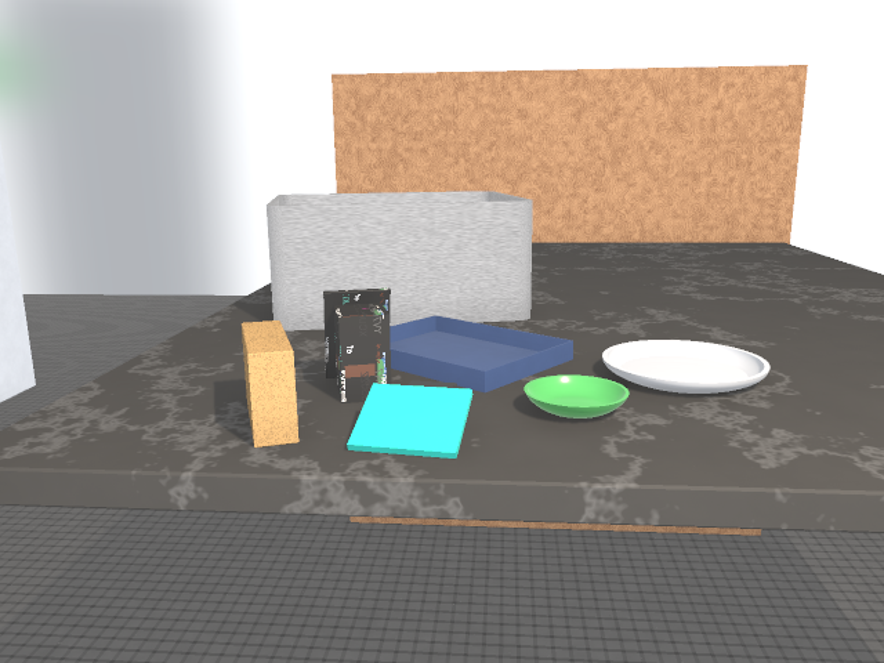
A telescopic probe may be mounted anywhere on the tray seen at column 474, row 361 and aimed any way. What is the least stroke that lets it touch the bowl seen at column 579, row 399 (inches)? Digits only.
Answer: 1.8
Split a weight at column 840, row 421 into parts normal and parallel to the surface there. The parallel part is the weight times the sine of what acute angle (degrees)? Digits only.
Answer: 0
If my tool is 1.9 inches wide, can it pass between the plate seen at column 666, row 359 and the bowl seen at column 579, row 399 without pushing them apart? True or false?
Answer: false
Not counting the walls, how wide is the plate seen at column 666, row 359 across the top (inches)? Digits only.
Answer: 5.8
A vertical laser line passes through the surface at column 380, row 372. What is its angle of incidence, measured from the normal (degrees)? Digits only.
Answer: 90
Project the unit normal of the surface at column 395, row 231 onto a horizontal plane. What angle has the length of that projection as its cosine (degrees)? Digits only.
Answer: 0
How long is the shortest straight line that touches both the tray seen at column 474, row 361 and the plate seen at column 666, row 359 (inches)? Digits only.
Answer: 1.5
